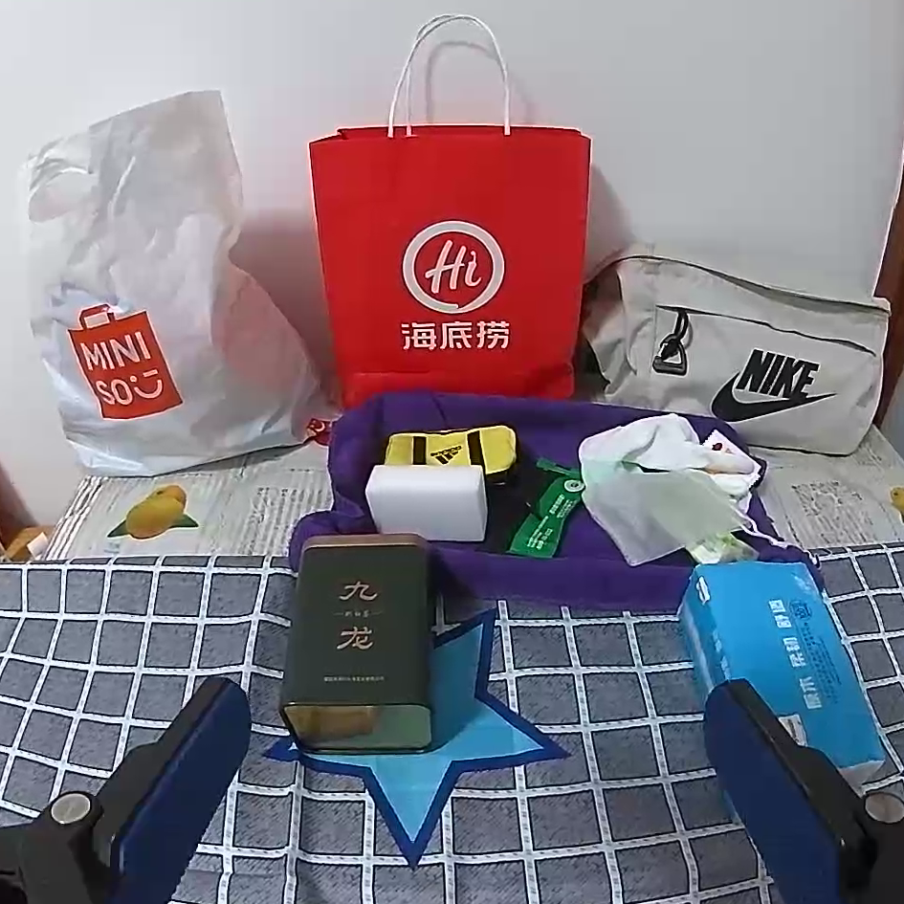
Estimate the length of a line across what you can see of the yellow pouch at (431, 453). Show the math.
Physical span ~ 10.9 cm
Opposite edges: (384, 453), (518, 453)
Apparent span = 518 - 384 = 134 px
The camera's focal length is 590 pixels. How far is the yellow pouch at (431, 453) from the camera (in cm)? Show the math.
Depth = focal length * physical span / apparent span = 590 * 10.9 / 134 = 48.0 cm
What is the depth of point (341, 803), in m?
0.296
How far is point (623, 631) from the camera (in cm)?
38.7
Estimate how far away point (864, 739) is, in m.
0.259
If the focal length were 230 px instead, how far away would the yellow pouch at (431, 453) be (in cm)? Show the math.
Depth = focal length * physical span / apparent span = 230 * 10.9 / 134 = 18.7 cm
